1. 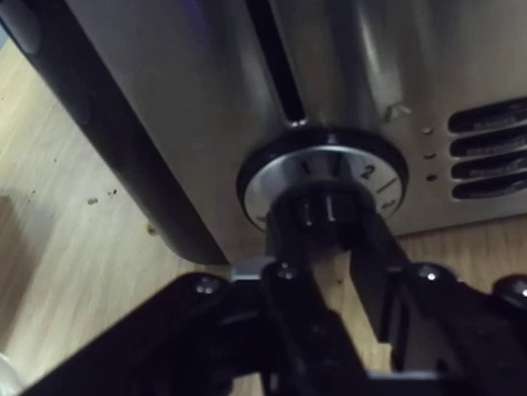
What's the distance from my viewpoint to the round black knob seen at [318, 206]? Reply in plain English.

0.156 m from the camera.

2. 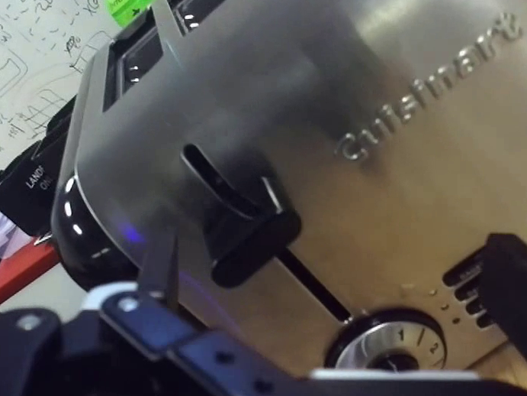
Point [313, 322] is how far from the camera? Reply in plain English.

0.219 m from the camera.

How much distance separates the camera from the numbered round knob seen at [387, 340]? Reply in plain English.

The camera is 0.221 m from the numbered round knob seen at [387, 340].

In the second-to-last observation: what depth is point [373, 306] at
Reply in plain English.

Close to 0.154 m.

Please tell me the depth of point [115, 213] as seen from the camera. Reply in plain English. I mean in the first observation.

I'd estimate 0.255 m.

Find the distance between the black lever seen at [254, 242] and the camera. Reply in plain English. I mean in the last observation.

About 0.178 m.

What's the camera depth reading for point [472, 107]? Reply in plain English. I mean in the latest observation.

Roughly 0.180 m from the viewpoint.

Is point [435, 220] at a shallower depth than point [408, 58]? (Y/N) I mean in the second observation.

N

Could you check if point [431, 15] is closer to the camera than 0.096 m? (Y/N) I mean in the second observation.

N

